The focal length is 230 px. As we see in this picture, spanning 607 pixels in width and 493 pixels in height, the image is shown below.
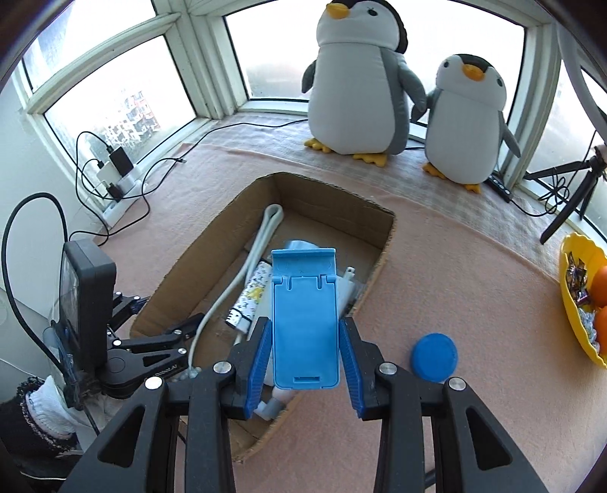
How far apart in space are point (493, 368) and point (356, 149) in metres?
0.365

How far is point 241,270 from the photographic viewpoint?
25.4 centimetres

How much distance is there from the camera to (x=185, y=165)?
43.8 centimetres

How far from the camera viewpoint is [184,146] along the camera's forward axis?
0.483m

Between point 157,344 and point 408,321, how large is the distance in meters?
0.241

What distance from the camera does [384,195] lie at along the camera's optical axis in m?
0.305

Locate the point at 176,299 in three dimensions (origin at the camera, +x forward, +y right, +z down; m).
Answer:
(0.230, -0.141, 0.039)

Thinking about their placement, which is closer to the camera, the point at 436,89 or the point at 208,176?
the point at 436,89

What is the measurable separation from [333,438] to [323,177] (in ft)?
1.102

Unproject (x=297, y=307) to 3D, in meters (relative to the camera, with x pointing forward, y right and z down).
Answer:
(0.121, -0.004, 0.023)

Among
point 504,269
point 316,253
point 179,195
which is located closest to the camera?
point 316,253

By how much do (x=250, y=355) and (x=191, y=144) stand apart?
1.925ft

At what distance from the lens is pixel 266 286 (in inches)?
8.98

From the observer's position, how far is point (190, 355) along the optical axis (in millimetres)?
207

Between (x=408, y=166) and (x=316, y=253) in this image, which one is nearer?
(x=316, y=253)

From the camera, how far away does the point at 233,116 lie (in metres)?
0.538

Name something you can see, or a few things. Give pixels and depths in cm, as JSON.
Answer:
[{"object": "blue phone stand", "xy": [305, 322], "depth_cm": 11.9}, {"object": "cardboard box", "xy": [212, 265], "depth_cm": 25.7}]

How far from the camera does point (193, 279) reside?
0.242 meters
